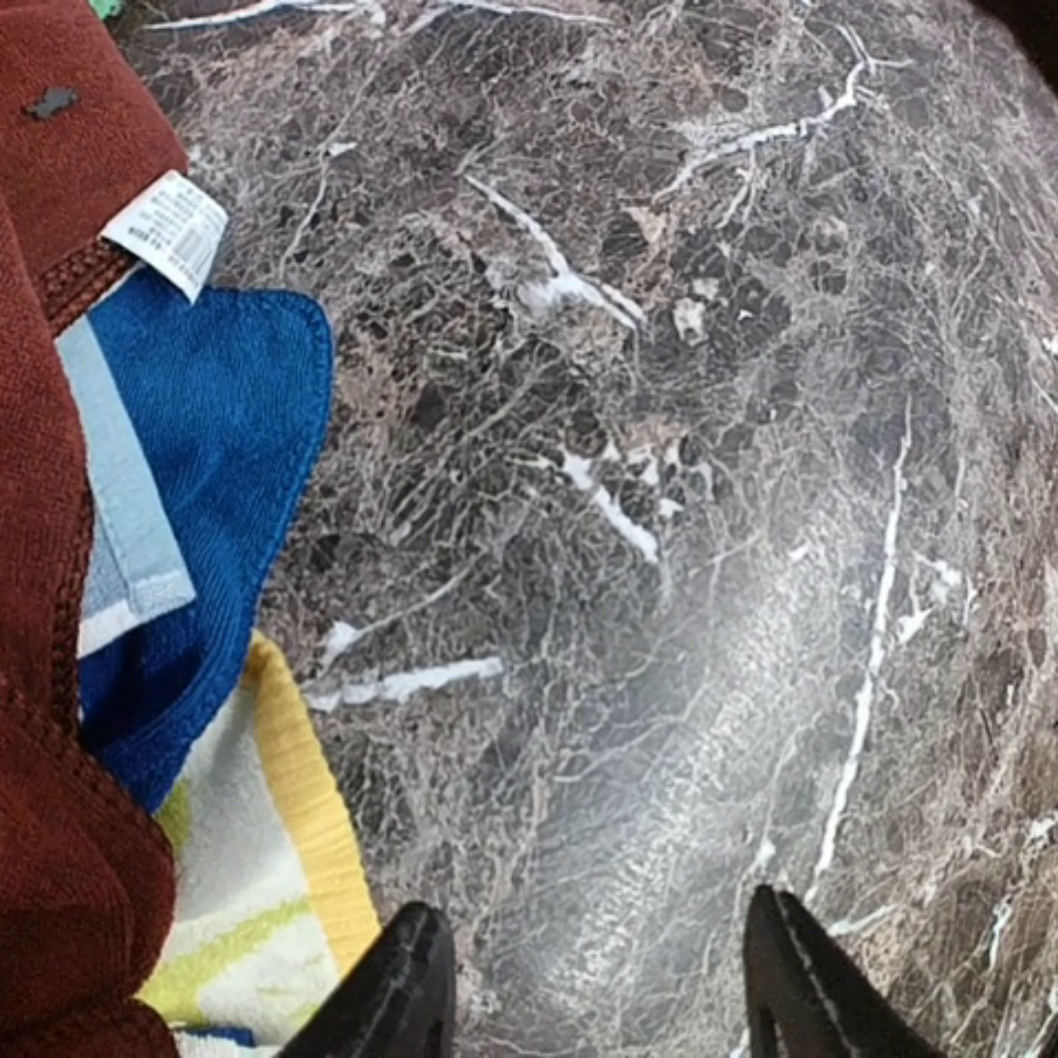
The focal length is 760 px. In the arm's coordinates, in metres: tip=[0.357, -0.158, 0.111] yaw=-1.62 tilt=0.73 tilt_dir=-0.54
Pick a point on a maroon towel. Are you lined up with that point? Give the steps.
Maroon towel: pixel (36, 882)
Spot straight below the gripper: (449, 822)
Gap right in the picture: about -0.085 m
Gap up in the picture: about -0.003 m
Picture right, in the arm's axes = (cos(yaw), sin(yaw)) = (cos(-1.62), sin(-1.62)) = (-0.049, -0.999)
Picture up, in the arm's axes = (-sin(yaw), cos(yaw)) = (0.999, -0.049)
Move = gap right * picture right + gap up * picture up = -0.085 * (-0.049, -0.999) + (-0.003) * (0.999, -0.049) = (0.001, 0.085) m
Goal = tip + move = (0.357, -0.158) + (0.001, 0.085) = (0.358, -0.073) m
Length of the move = sqrt(0.001^2 + 0.085^2) = 0.085 m
Lined up (within 0.02 m)? 0.085 >= 0.02, so no
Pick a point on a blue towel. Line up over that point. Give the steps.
Blue towel: pixel (221, 375)
Spot straight below the gripper: (449, 822)
Gap right in the picture: about -0.062 m
Gap up in the picture: about 0.108 m
Picture right, in the arm's axes = (cos(yaw), sin(yaw)) = (cos(-1.62), sin(-1.62)) = (-0.049, -0.999)
Picture up, in the arm's axes = (-sin(yaw), cos(yaw)) = (0.999, -0.049)
Move = gap right * picture right + gap up * picture up = -0.062 * (-0.049, -0.999) + 0.108 * (0.999, -0.049) = (0.111, 0.057) m
Goal = tip + move = (0.357, -0.158) + (0.111, 0.057) = (0.468, -0.101) m
Length of the move = sqrt(0.111^2 + 0.057^2) = 0.125 m
Lined up to begin with (within 0.02 m)? 0.125 >= 0.02, so no
